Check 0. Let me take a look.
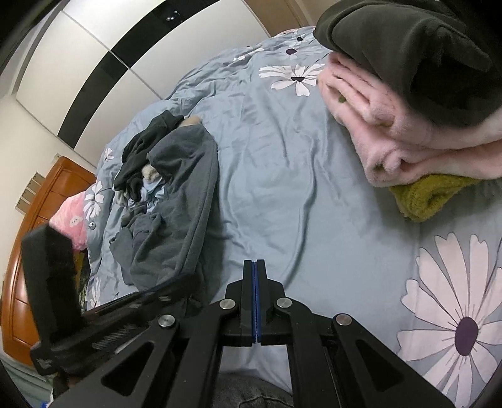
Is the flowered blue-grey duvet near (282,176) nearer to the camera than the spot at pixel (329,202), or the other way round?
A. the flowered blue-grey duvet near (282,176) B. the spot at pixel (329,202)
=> B. the spot at pixel (329,202)
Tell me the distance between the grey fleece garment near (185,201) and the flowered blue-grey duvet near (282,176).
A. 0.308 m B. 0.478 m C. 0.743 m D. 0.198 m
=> D. 0.198 m
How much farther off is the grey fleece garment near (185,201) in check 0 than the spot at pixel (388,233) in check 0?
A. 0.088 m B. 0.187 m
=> B. 0.187 m
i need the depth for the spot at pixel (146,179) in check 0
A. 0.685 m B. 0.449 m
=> B. 0.449 m
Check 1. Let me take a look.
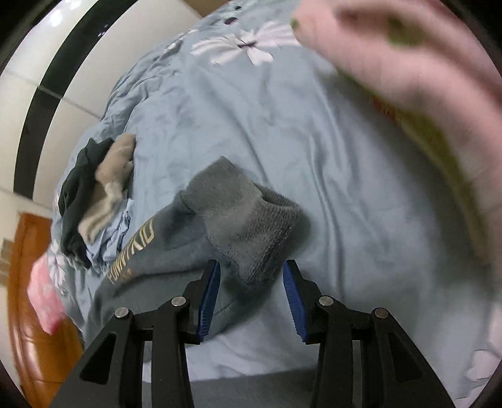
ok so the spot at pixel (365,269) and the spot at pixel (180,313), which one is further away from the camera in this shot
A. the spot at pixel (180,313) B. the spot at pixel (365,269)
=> B. the spot at pixel (365,269)
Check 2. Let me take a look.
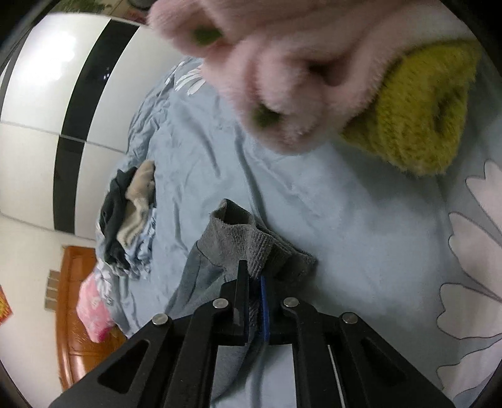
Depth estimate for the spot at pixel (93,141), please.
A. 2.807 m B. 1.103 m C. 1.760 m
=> B. 1.103 m
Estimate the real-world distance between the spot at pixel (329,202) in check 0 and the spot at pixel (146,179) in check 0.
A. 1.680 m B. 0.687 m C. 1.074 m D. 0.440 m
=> D. 0.440 m
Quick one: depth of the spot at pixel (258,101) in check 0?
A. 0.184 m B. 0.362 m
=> B. 0.362 m
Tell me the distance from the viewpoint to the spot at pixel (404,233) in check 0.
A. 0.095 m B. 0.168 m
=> B. 0.168 m
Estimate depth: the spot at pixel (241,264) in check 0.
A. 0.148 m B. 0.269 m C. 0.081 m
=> B. 0.269 m
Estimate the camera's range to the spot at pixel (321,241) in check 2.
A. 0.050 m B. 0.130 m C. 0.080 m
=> B. 0.130 m
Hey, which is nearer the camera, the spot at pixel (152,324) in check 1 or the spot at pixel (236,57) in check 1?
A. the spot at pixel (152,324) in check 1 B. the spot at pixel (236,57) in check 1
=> A. the spot at pixel (152,324) in check 1
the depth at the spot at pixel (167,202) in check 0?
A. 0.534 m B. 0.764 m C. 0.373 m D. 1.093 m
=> C. 0.373 m
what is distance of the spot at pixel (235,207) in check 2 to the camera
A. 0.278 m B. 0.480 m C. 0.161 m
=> C. 0.161 m
